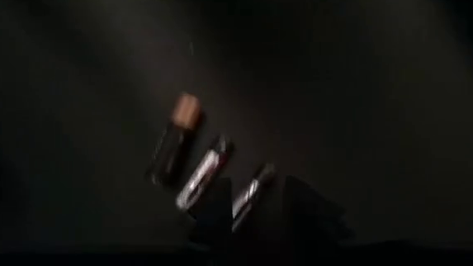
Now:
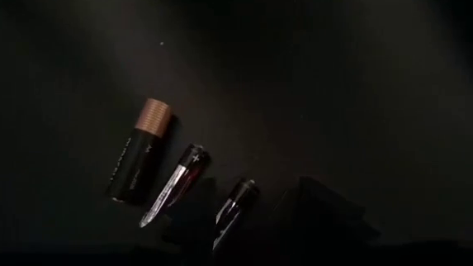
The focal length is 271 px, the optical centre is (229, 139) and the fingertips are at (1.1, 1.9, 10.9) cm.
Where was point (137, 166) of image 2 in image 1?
[171, 154]
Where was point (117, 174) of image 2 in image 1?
[156, 160]
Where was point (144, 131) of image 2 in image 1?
[177, 125]
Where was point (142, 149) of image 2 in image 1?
[176, 140]
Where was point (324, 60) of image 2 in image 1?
[335, 63]
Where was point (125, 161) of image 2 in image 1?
[162, 150]
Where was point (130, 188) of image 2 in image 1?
[166, 171]
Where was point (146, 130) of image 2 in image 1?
[179, 124]
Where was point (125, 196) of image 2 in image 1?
[162, 178]
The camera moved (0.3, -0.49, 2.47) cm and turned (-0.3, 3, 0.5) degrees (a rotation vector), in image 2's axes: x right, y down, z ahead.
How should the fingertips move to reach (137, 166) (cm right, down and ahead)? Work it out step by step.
Same point in image 1: (171, 154)
Lens distortion: small
Without the rotation = (171, 154) rotated by (0.3, -3, -0.5) degrees = (156, 153)
Parallax in x = 156 - 137 = 19 px
Pixels from centre = 156 - 229 = -73 px
Depth = (focal length × move right - pixels from centre × move ahead) / parallax = (271 × 0.3 - (-73) × 2.47) / 19 = (81.3 - (-180.31)) / 19 = 261.61 / 19 = 13.8 cm
Right of the camera = (x - centre x) × depth / focal length = (137 - 229) × 13.8 / 271 = -4.7 cm
Down from the camera = (y - centre y) × depth / focal length = (166 - 139) × 13.8 / 271 = 1.4 cm
Offset = (right, down, depth) - fingertips = (-4.7, 1.4, 13.8) - (1.1, 1.9, 10.9) = (-5.8, -0.5, 2.9) cm
Would closing now pinch that exact spot? no
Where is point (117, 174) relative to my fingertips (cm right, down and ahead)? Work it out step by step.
Same point in image 1: (156, 160)
Lens distortion: small
Without the rotation = (156, 160) rotated by (0.3, -3, -0.5) degrees = (141, 160)
Parallax in x = 141 - 117 = 24 px
Pixels from centre = 141 - 229 = -88 px
Depth = (focal length × move right - pixels from centre × move ahead) / parallax = (271 × 0.3 - (-88) × 2.47) / 24 = (81.3 - (-217.36)) / 24 = 298.66 / 24 = 12.4 cm
Right of the camera = (x - centre x) × depth / focal length = (117 - 229) × 12.4 / 271 = -5.1 cm
Down from the camera = (y - centre y) × depth / focal length = (174 - 139) × 12.4 / 271 = 1.6 cm
Offset = (right, down, depth) - fingertips = (-5.1, 1.6, 12.4) - (1.1, 1.9, 10.9) = (-6.2, -0.3, 1.5) cm
Would closing now pinch that exact spot? no
